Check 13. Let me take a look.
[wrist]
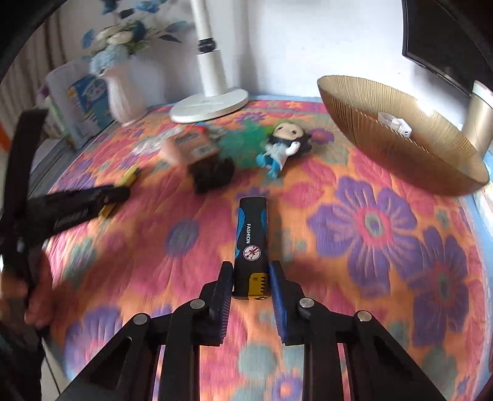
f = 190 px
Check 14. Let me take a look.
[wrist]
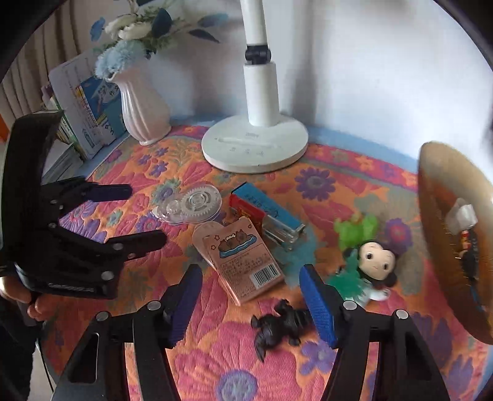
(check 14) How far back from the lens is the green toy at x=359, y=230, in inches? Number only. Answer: 5
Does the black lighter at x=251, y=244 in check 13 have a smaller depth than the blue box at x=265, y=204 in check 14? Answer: yes
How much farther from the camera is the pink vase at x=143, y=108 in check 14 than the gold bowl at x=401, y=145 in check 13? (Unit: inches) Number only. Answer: 5
